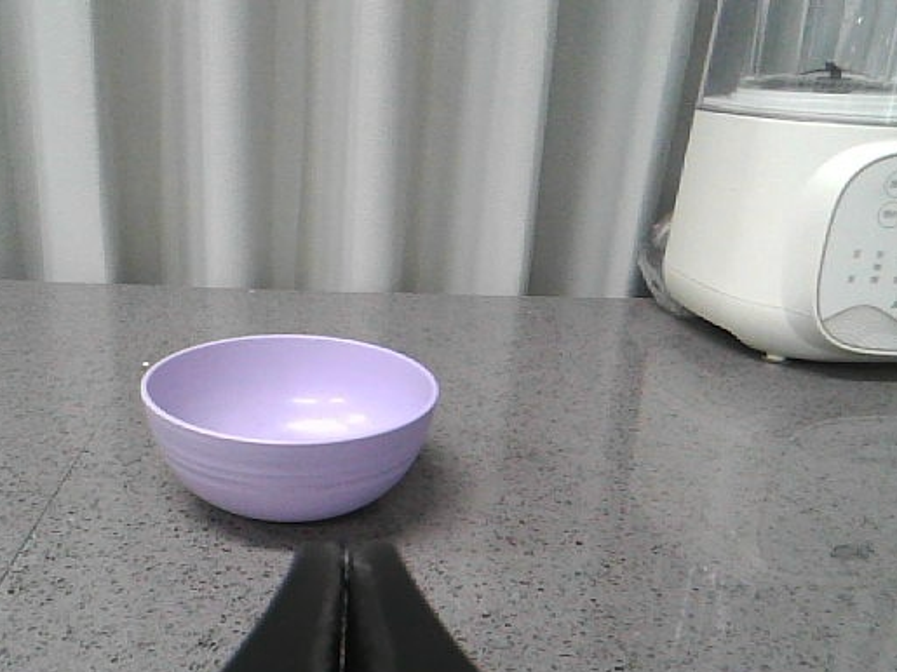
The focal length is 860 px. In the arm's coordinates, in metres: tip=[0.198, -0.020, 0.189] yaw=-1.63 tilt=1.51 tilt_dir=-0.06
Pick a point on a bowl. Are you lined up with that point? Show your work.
Bowl: at (286, 427)
Going straight down, the gripper lands: below the picture
Gap right in the picture ~ -0.026 m
Gap up in the picture ~ 0.297 m
Picture right, in the arm's axes = (cos(yaw), sin(yaw)) = (cos(-1.63), sin(-1.63)) = (-0.059, -0.998)
Picture up, in the arm's axes = (-sin(yaw), cos(yaw)) = (0.998, -0.059)
Move = gap right * picture right + gap up * picture up = -0.026 * (-0.059, -0.998) + 0.297 * (0.998, -0.059) = (0.298, 0.008) m
Target = tip + move = (0.198, -0.020) + (0.298, 0.008) = (0.496, -0.012) m
Distance to move = sqrt(0.298**2 + 0.008**2) = 0.298 m
Lined up (within 0.02 m)? 0.298 >= 0.02, so no
